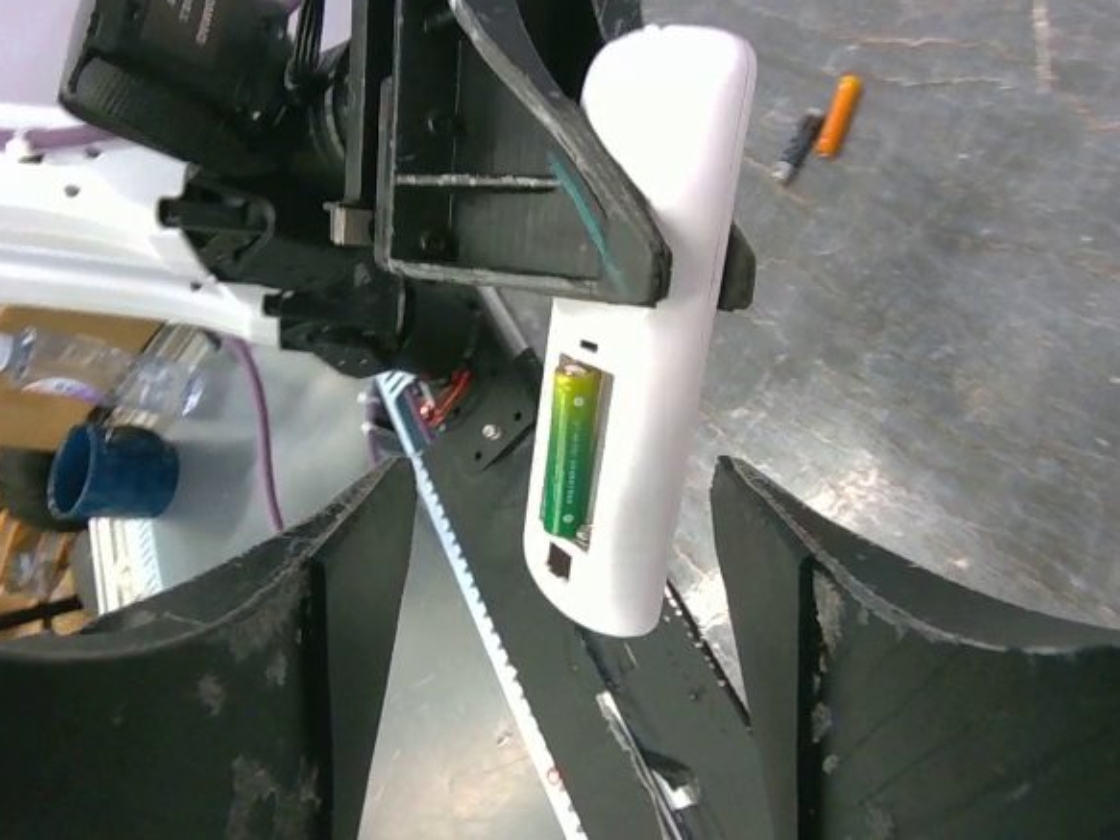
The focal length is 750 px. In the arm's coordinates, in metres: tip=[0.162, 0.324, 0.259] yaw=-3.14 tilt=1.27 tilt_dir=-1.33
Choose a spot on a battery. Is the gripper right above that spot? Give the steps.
Battery: at (577, 383)
Where the gripper would land: (633, 489)
Error right in the image ≈ -0.008 m
Error up in the image ≈ 0.025 m
Image right, in the arm's axes = (cos(yaw), sin(yaw)) = (cos(-3.14), sin(-3.14)) = (-1.000, -0.002)
Image up, in the arm's axes = (-sin(yaw), cos(yaw)) = (0.002, -1.000)
Move = error right · image right + error up · image up = -0.008 · (-1.000, -0.002) + 0.025 · (0.002, -1.000) = (0.008, -0.025) m
Goal = tip + move = (0.162, 0.324) + (0.008, -0.025) = (0.170, 0.299) m
Distance to move = √(0.008² + (-0.025)²) = 0.026 m
Lined up (within 0.02 m)? 0.026 ≥ 0.02, so no
